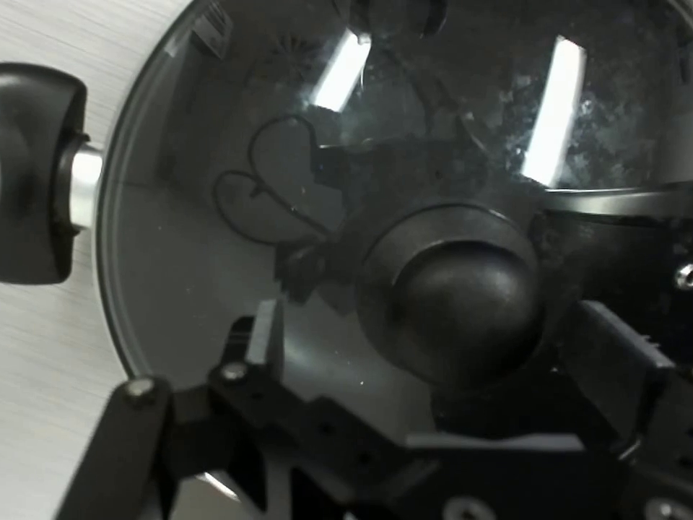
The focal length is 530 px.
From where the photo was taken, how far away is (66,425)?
1.079ft

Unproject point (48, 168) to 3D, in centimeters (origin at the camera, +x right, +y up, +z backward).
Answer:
(-10.1, 3.1, -17.5)

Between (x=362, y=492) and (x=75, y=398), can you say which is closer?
(x=362, y=492)

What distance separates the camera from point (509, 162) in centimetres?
16.2

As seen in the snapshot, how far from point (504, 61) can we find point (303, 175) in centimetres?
6.9

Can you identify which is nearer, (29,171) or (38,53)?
(29,171)

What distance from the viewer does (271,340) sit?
131 millimetres

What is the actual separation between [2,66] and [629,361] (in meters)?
0.209

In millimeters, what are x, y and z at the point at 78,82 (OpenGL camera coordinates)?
(-93, 62, -181)

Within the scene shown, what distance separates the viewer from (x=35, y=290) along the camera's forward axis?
30.5 centimetres

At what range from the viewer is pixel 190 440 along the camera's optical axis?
0.108m

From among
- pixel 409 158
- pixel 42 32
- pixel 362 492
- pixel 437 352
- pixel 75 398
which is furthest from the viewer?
pixel 75 398

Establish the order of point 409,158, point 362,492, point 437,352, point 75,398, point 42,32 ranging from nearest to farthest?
point 362,492, point 437,352, point 409,158, point 42,32, point 75,398

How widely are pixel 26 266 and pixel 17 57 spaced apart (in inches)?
6.01

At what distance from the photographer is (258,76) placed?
0.552 ft

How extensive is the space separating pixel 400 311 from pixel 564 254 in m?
0.060

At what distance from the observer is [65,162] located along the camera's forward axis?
0.590ft

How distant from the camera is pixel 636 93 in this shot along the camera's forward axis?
165 mm

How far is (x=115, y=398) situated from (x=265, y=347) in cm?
3.6

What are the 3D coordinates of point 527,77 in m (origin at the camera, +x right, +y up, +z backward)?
(0.054, 0.054, -0.160)

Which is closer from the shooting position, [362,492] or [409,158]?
[362,492]

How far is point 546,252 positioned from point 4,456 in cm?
35.4

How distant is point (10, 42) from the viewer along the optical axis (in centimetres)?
26.8
